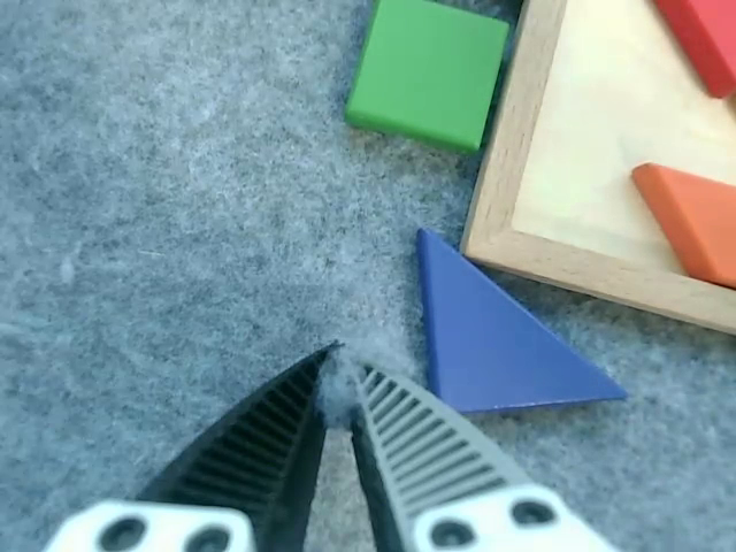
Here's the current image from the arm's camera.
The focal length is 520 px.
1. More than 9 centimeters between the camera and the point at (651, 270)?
yes
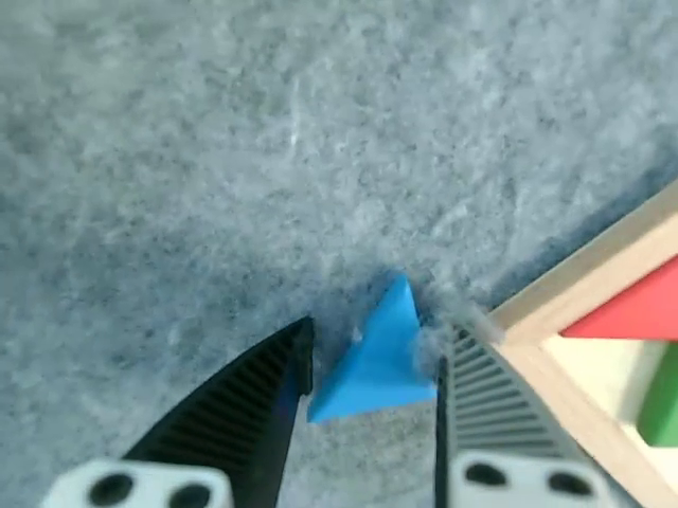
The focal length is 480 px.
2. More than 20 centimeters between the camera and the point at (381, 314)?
no
